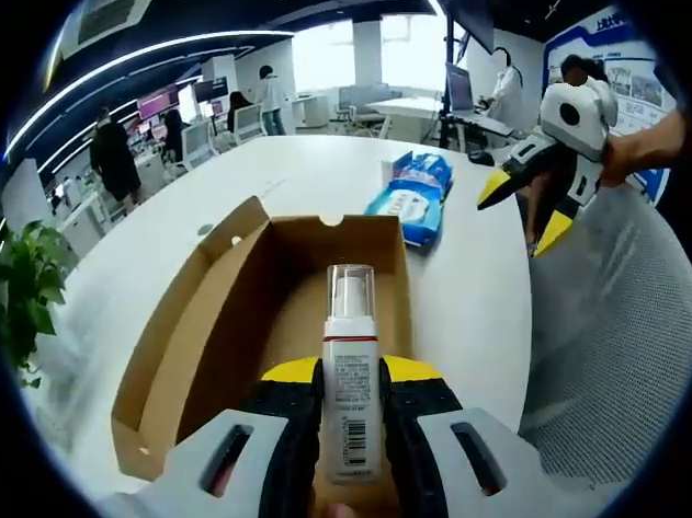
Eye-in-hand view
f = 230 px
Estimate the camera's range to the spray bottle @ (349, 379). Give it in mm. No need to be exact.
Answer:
96 millimeters
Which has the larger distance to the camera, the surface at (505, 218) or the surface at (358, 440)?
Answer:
The surface at (505, 218)
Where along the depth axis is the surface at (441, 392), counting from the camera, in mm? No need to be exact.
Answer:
71 millimeters
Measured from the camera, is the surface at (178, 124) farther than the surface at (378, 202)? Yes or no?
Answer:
Yes
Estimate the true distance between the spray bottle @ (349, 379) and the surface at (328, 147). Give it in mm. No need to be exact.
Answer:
806 millimeters
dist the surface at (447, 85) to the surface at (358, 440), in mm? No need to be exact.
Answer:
1068 millimeters
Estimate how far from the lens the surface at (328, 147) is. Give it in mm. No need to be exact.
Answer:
759 millimeters
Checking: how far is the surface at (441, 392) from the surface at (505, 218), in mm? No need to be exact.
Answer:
450 millimeters
